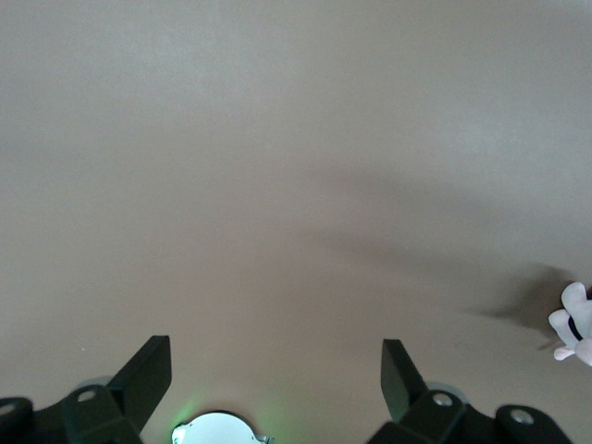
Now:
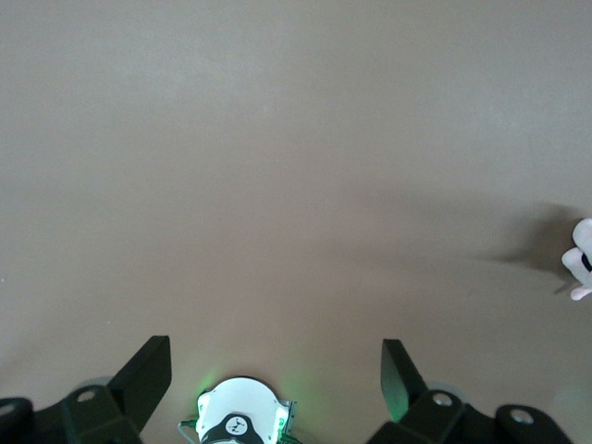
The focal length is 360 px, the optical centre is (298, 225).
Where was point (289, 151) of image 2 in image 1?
[287, 192]
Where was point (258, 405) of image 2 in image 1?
[235, 441]
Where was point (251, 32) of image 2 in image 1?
[258, 68]
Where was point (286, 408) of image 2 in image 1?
[263, 443]
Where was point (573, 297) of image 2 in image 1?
[556, 357]
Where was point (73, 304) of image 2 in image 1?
[45, 328]
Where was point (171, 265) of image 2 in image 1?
[154, 297]
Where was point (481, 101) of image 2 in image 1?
[486, 160]
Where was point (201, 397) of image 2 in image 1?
[176, 430]
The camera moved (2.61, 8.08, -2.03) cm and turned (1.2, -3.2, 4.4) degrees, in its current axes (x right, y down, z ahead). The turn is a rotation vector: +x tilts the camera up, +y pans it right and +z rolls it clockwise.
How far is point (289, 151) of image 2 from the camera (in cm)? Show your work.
Same point in image 1: (287, 192)
Lens distortion: small
Corrected for the turn = (287, 192) rotated by (-1.2, 3.2, -4.4) degrees = (305, 200)
Shift in y = 200 - 151 = 49 px
Pixels from centre = 200 - 225 = -25 px
Depth = (focal length * move down - pixels from centre * move ahead) / shift = (360 * 8.08 - (-25) * (-2.03)) / 49 = (2908.8 - 50.75) / 49 = 2858.05 / 49 = 58.3 cm
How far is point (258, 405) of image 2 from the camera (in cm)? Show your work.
Same point in image 1: (235, 441)
Lens distortion: small
Corrected for the turn = (235, 441) rotated by (-1.2, 3.2, -4.4) degrees = (272, 453)
Shift in y = 453 - 405 = 48 px
Pixels from centre = 453 - 225 = 228 px
Depth = (focal length * move down - pixels from centre * move ahead) / shift = (360 * 8.08 - 228 * (-2.03)) / 48 = (2908.8 - (-462.84)) / 48 = 3371.64 / 48 = 70.2 cm
